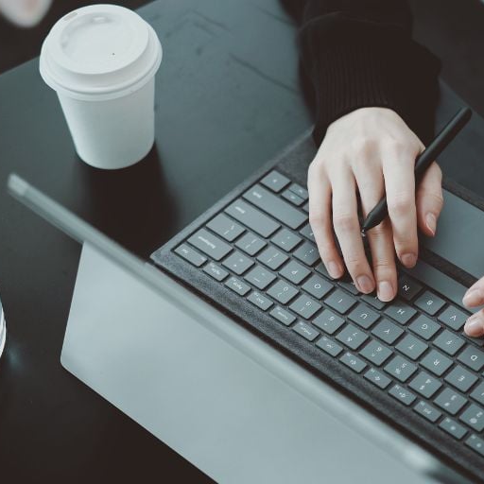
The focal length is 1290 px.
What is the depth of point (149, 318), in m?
0.714
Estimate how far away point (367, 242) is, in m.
0.816
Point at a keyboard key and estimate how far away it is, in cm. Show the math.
Location: (275, 207)
Opposite edges: (247, 190), (302, 223)
Size in the image = √((302 - 247)² + (223 - 190)²) = 64 px
Actual size ≈ 4.2 cm
Distance = focal length · actual size / size in the image = 1290 · 4.2 / 64 = 84.7 cm
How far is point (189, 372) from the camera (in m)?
0.709
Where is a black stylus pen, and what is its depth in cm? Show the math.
Location: (422, 163)
Opposite edges: (361, 233), (469, 109)
Size in the image = √((469 - 361)² + (233 - 109)²) = 164 px
Actual size ≈ 10.7 cm
Distance = focal length · actual size / size in the image = 1290 · 10.7 / 164 = 84.2 cm
